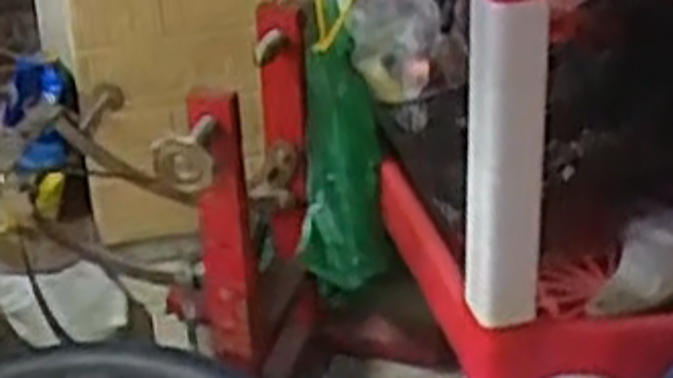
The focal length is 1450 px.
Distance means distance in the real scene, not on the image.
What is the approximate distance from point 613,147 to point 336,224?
26.0 cm

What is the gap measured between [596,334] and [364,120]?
0.267 meters

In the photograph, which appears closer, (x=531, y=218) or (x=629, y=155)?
(x=531, y=218)

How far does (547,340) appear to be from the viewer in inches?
44.40

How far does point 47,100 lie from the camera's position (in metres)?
1.379

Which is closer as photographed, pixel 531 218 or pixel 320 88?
pixel 531 218

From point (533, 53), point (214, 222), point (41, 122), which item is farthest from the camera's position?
point (41, 122)

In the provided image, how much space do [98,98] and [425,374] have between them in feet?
1.342

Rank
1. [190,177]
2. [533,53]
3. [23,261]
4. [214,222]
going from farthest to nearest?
[23,261], [214,222], [190,177], [533,53]

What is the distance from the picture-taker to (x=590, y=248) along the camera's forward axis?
120.6cm

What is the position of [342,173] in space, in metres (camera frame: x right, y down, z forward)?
(0.005, -0.013, 1.271)

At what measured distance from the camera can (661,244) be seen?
117.0cm

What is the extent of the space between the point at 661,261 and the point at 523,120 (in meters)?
0.239

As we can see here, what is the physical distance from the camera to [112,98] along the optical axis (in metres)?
1.354

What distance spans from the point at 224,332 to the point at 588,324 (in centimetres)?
30.8

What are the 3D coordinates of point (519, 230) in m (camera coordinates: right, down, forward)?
(0.128, 0.029, 1.042)

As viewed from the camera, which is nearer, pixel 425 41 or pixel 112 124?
pixel 425 41

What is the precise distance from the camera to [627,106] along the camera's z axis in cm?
118.1

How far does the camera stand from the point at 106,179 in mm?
1399

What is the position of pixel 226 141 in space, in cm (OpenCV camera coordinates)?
(-8.6, -3.7, 113.8)

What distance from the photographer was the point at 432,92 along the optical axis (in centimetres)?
119.0

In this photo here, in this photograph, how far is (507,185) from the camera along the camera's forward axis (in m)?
1.019

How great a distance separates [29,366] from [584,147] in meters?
0.501
